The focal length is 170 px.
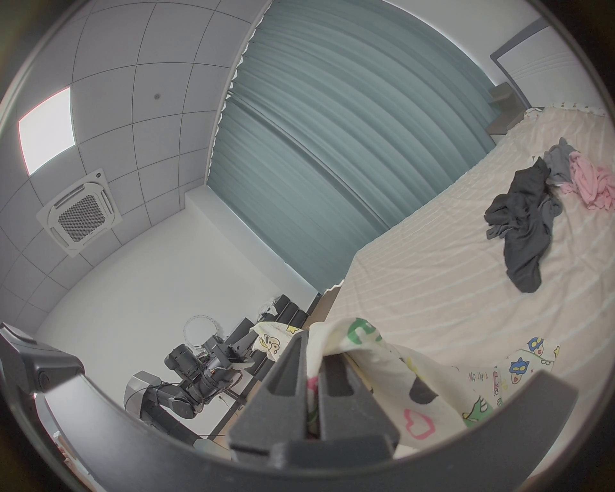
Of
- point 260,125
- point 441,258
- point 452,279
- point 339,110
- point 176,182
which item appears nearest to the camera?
point 452,279

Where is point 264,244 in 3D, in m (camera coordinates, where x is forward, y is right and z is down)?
(2.786, -0.732, -0.025)

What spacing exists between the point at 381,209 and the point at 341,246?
69.5 centimetres

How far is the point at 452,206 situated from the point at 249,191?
2370mm

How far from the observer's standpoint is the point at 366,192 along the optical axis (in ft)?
5.09

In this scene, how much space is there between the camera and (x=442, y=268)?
21.80 inches

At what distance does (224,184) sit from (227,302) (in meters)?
1.92

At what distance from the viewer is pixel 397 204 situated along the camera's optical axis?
1.46m

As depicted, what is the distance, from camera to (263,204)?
2.33m

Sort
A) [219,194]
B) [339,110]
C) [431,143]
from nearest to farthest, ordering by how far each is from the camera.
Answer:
[431,143], [339,110], [219,194]

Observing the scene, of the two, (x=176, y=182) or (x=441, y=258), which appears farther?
(x=176, y=182)

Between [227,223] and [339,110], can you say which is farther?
[227,223]

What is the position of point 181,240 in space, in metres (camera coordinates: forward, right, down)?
(2.364, -2.118, -0.088)

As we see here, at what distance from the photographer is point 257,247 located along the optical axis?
2.70 meters

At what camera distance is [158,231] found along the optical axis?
2.21m

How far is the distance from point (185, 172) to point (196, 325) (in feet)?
7.56

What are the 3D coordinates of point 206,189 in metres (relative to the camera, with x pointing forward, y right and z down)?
(2.693, -1.865, -1.049)

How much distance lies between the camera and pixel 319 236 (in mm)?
2154

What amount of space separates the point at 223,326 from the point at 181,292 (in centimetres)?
80.2

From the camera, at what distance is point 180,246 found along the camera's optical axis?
2323mm

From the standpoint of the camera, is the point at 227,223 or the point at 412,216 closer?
the point at 412,216

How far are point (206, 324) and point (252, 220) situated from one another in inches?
69.29

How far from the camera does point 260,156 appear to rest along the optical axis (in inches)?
73.83
